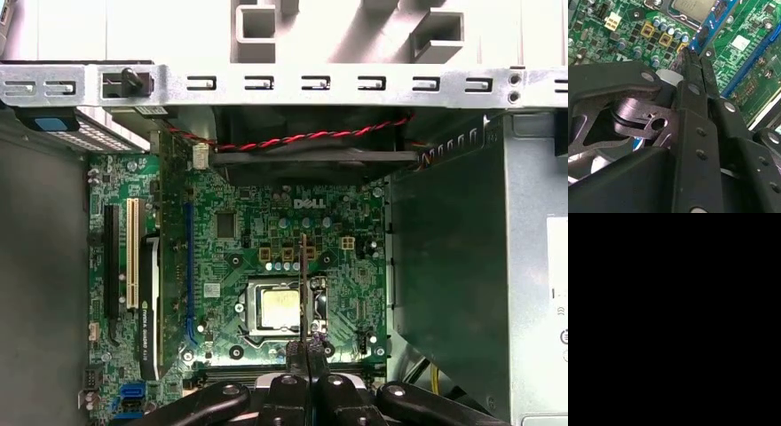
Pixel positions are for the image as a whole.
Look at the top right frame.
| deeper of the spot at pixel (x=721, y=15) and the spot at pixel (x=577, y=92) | spot at pixel (x=721, y=15) |
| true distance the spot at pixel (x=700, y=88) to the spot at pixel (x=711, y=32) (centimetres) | 5 |
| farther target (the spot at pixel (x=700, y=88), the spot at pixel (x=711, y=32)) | spot at pixel (x=711, y=32) |
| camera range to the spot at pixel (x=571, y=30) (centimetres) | 28 |
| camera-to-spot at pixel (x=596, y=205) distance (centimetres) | 7 |
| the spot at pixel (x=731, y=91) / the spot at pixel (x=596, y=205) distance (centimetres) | 24 |
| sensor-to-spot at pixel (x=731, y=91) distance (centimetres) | 30 |
